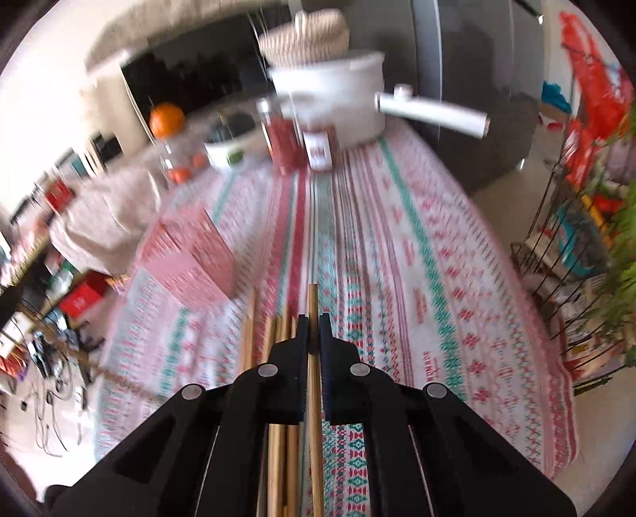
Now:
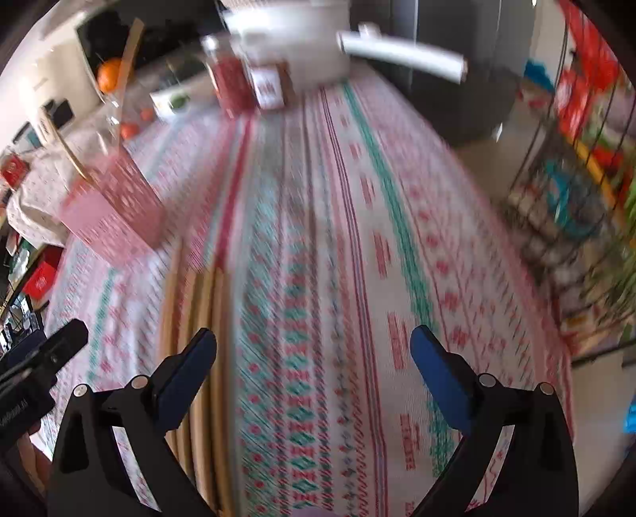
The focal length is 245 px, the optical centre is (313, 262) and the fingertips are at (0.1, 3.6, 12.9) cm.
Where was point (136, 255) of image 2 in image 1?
[212, 301]
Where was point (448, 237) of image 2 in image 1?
[471, 289]
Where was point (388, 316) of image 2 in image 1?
[424, 353]
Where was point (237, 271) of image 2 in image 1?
[307, 319]
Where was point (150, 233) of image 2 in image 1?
[227, 283]
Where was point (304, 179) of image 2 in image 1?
[357, 242]
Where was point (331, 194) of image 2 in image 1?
[379, 255]
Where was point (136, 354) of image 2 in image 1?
[216, 382]
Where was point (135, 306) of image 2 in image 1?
[213, 343]
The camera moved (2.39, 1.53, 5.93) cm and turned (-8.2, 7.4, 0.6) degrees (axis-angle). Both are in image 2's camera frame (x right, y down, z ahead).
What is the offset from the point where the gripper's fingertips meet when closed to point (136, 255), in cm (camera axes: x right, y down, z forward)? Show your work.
In image 1: (212, 301)
Lens distortion: too large to triangulate
Depth ≈ 20.4 cm
Right of the camera ≈ -18.2 cm
Down from the camera ≈ -0.7 cm
Offset = (right, down, depth) − fingertips = (-18.2, -0.7, 20.4) − (0.1, 3.6, 12.9) = (-18.3, -4.3, 7.5) cm
Between the fingers? no
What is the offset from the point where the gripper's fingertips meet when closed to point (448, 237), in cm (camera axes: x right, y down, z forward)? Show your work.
In image 1: (471, 289)
Lens distortion: too large to triangulate
Depth ≈ 19.0 cm
Right of the camera ≈ 11.7 cm
Down from the camera ≈ -2.2 cm
Offset = (right, down, depth) − fingertips = (11.7, -2.2, 19.0) − (0.1, 3.6, 12.9) = (11.6, -5.8, 6.1) cm
Between the fingers? no
